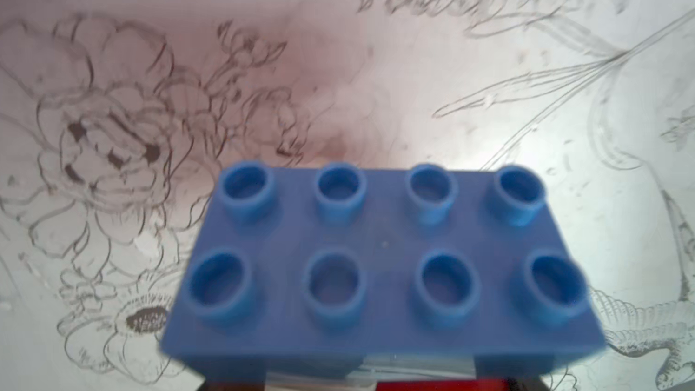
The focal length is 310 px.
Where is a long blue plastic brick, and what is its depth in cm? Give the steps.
Position in the image: (282, 268)
Edge pixels: (186, 271), (580, 271)
Apparent size = 580 - 186 = 394 px
Real size ≈ 6.0 cm
Depth = focal length × real size / apparent size = 310 × 6.0 / 394 = 4.7 cm
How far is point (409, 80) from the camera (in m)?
0.130
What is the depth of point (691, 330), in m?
0.187
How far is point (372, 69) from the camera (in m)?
0.127
